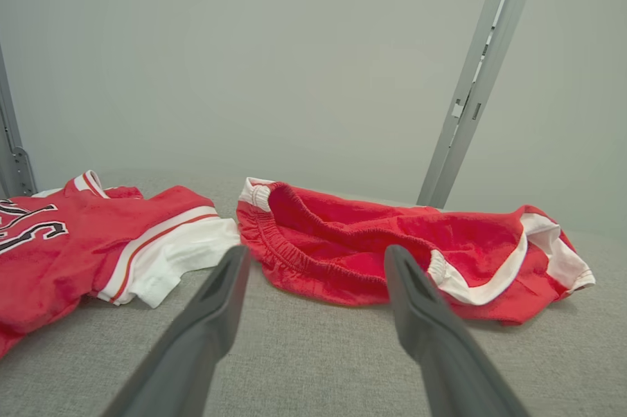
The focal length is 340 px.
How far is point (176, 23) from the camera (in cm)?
66.4
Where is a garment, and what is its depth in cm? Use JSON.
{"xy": [348, 236], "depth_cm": 31.5}
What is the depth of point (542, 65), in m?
0.686
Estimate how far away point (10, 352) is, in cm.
21.2
